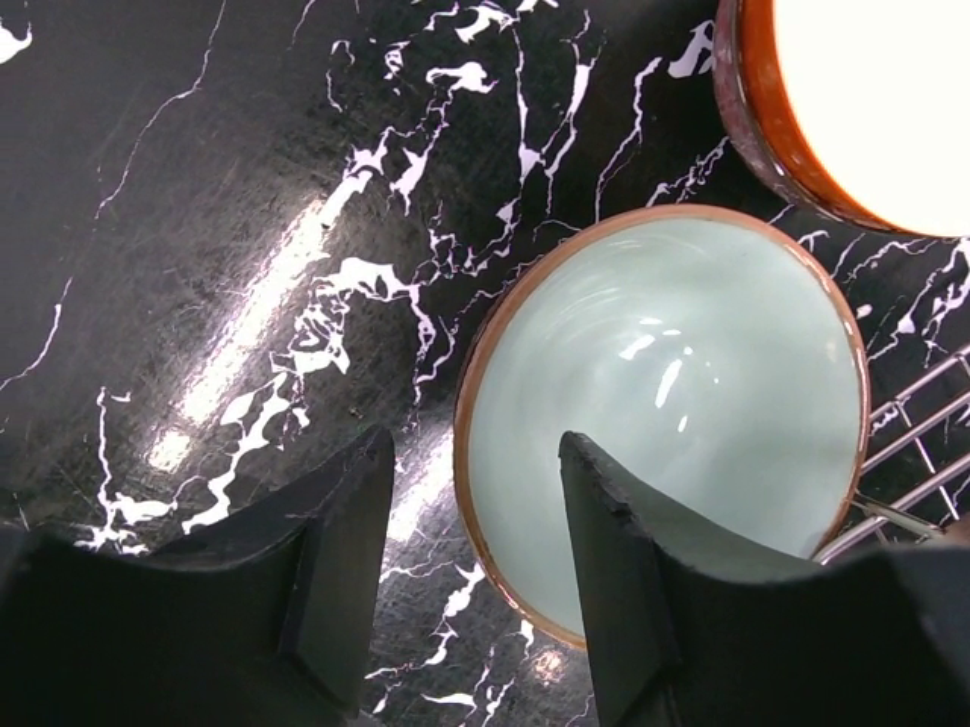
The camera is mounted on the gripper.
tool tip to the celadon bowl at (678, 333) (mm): 72
